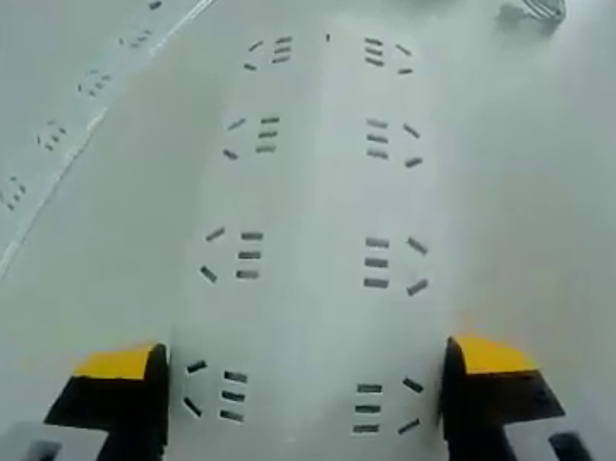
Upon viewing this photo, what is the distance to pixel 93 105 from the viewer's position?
16.9 cm

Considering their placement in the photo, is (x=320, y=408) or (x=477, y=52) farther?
(x=477, y=52)

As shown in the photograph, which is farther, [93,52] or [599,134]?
[93,52]

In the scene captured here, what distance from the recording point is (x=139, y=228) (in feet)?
0.477

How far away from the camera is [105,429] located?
0.065 metres

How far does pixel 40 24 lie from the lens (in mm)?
205

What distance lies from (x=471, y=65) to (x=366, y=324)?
0.150m

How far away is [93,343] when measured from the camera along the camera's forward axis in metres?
0.130

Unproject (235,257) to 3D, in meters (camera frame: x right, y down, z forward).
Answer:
(-0.021, 0.008, 0.105)

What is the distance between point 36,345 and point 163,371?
8.9cm

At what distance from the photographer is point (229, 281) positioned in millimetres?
103

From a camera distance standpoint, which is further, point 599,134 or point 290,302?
point 599,134

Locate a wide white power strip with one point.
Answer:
[314,194]

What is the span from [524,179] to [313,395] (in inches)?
5.12

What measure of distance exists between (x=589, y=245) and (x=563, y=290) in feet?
0.092

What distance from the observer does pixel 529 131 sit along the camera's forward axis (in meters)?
0.154

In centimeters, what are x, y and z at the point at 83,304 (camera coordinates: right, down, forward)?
(-9.7, 3.6, 13.5)

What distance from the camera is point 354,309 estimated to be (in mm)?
103

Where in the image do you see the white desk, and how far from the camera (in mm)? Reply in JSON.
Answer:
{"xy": [589, 228], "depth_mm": 137}
